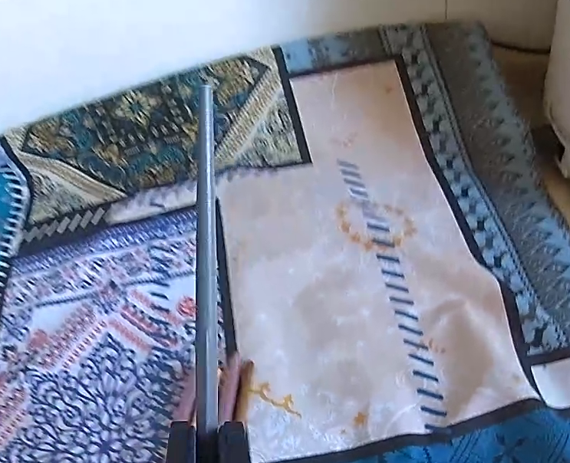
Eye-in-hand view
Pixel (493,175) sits 34.4 centimeters from the camera.
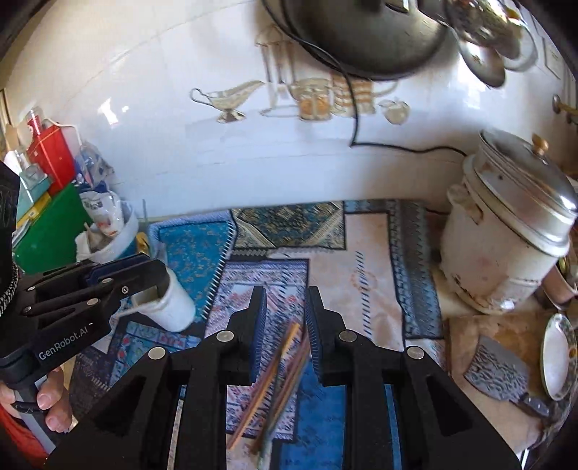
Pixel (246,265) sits 44.7 centimeters from the camera.
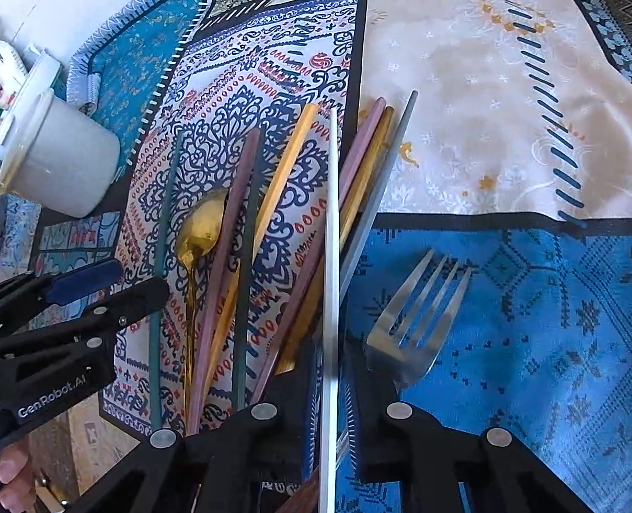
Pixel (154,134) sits 21.6 centimeters from the camera.
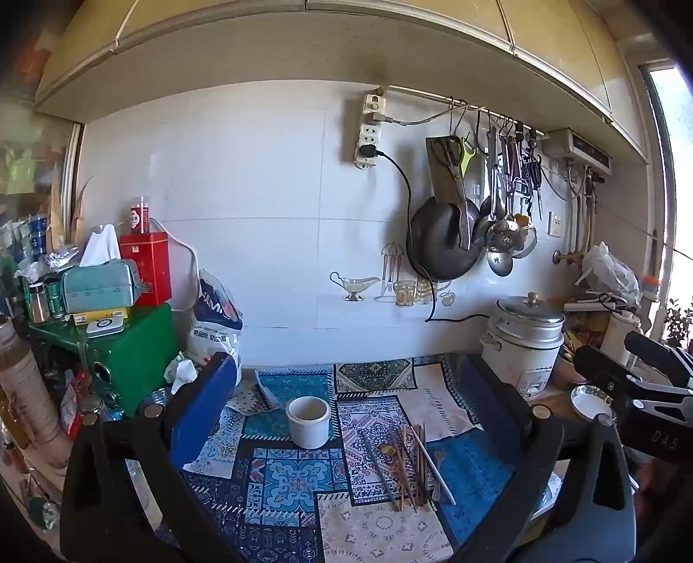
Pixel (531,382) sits 56.3 centimeters from the camera.
